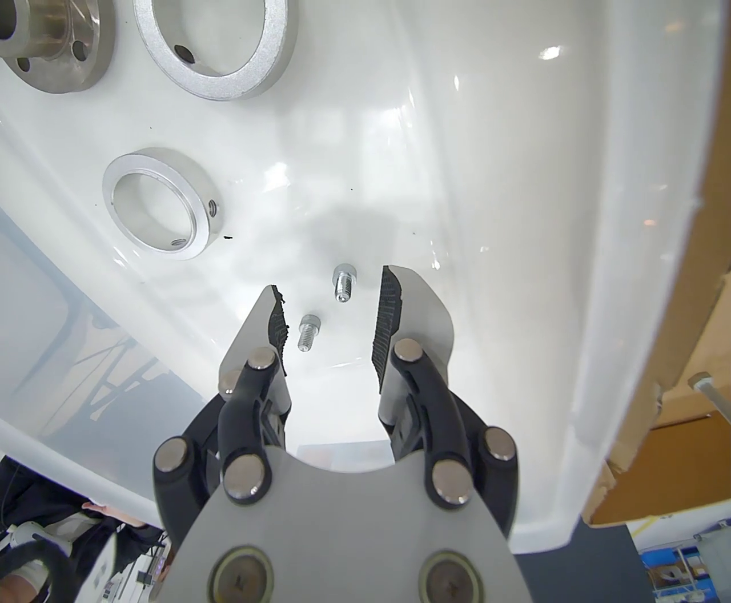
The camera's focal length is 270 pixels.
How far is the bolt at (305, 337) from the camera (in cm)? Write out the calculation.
Actual size ≈ 2.2 cm
Edges: (301, 351), (313, 315)
Size in the image = √((313 - 301)² + (351 - 315)²) = 38 px
Distance = focal length · actual size / size in the image = 270 · 2.2 / 38 = 15.6 cm
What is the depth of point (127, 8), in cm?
8.4
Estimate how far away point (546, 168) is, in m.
0.103
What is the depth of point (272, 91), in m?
0.097
